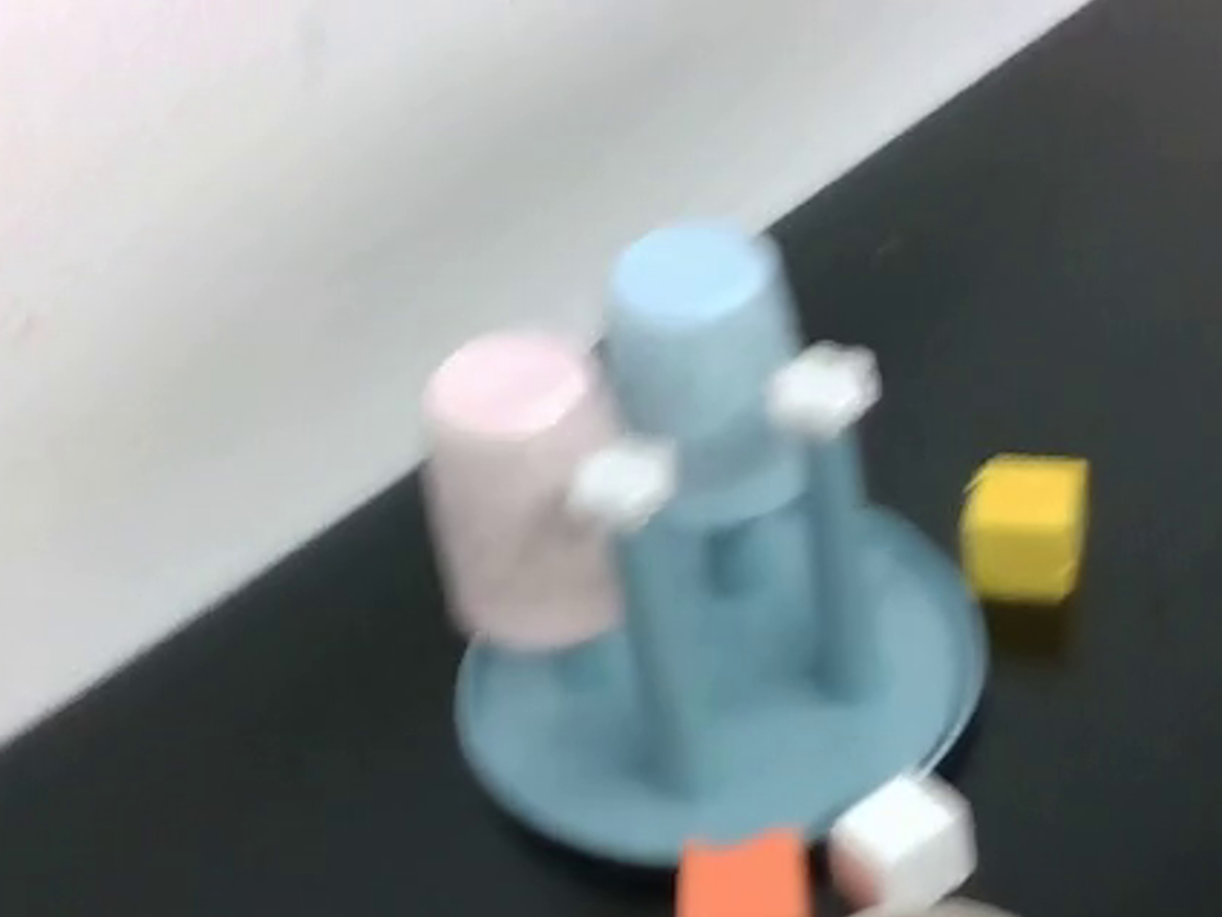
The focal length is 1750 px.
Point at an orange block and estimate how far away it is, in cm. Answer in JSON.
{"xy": [747, 912], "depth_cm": 52.9}
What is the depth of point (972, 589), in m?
0.669
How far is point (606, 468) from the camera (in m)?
0.528
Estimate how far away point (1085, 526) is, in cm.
68.0
